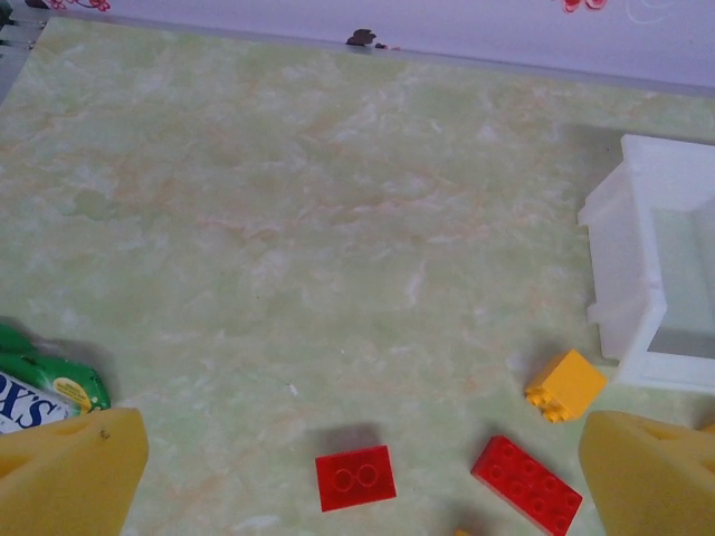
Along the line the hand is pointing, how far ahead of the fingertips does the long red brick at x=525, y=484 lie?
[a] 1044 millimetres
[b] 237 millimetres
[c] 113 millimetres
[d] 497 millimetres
c
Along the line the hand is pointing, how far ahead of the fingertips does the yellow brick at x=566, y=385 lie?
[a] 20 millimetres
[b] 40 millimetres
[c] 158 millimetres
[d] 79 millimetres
c
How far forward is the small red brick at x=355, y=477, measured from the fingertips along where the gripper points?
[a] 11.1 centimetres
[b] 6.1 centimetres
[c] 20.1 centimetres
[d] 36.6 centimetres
a
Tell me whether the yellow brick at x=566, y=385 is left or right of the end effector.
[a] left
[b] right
b
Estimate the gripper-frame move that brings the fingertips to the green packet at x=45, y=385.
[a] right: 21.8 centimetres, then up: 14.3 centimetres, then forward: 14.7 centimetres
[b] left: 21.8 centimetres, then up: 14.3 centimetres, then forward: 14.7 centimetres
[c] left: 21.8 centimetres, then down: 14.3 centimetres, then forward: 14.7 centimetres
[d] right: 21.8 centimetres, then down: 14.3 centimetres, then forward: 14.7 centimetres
c
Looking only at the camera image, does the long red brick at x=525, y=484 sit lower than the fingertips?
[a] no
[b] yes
b
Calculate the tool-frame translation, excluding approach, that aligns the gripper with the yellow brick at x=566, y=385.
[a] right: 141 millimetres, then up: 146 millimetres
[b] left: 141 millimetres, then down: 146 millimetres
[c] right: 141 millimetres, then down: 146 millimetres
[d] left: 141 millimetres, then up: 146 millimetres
c
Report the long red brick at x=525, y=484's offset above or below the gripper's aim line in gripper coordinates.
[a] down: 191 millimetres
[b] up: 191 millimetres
a
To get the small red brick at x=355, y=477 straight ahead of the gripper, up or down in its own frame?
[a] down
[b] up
a
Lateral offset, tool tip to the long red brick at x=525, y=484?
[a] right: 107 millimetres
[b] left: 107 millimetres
a
